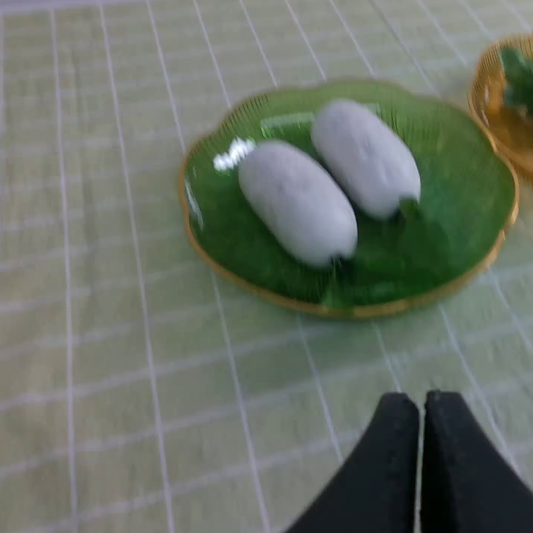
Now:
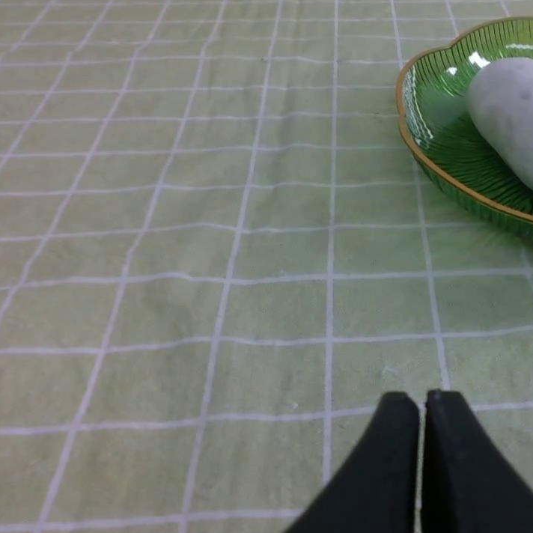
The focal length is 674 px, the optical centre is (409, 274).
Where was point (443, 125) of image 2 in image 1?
[223, 204]
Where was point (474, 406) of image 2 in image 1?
[271, 459]
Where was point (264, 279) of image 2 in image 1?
[99, 384]
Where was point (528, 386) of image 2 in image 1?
[306, 431]
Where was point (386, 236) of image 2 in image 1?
[191, 322]
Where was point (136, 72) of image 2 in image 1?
out of view
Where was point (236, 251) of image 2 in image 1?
[71, 362]
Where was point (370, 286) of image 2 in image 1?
[184, 372]
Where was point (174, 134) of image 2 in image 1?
out of view
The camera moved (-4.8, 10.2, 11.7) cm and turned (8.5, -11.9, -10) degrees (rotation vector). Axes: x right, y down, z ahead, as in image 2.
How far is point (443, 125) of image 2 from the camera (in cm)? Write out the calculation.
In image 1: (223, 204)
Lens distortion: small
Corrected for the turn = (223, 204) rotated by (-8.5, 11.9, 10) degrees = (373, 287)
Shift in y = 287 - 125 = 162 px
Pixels from centre = 287 - 274 = 13 px
Depth = (focal length * move down - pixels from centre * move ahead) / shift = (674 * 10.2 - 13 * 11.7) / 162 = (6874.8 - 152.1) / 162 = 6722.7 / 162 = 41.5 cm
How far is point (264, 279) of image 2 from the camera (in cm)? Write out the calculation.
In image 1: (99, 384)
Lens distortion: small
Corrected for the turn = (99, 384) rotated by (-8.5, 11.9, 10) degrees = (227, 436)
Shift in y = 436 - 279 = 157 px
Pixels from centre = 436 - 274 = 162 px
Depth = (focal length * move down - pixels from centre * move ahead) / shift = (674 * 10.2 - 162 * 11.7) / 157 = (6874.8 - 1895.4) / 157 = 4979.4 / 157 = 31.7 cm
